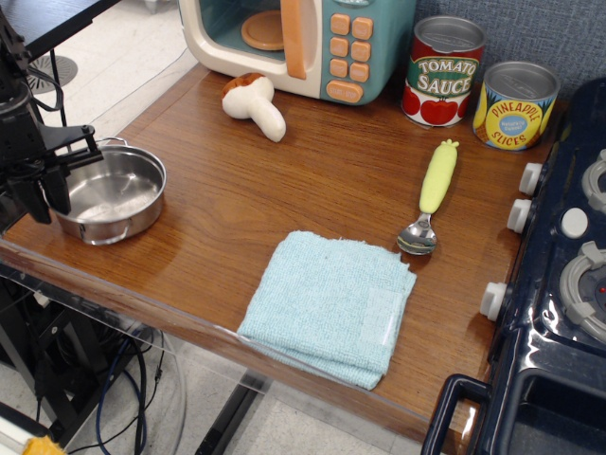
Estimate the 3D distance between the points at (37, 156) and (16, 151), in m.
0.01
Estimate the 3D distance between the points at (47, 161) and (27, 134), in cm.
3.8
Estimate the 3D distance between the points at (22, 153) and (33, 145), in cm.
1.0
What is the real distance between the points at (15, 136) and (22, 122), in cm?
1.2
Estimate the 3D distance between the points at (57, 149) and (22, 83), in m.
0.05
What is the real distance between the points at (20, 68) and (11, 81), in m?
0.01
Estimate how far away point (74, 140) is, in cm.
43.5
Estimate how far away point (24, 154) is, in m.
0.42
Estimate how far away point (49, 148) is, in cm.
42.7
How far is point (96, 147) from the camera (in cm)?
45.3
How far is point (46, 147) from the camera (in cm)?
42.8
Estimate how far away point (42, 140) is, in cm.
42.0
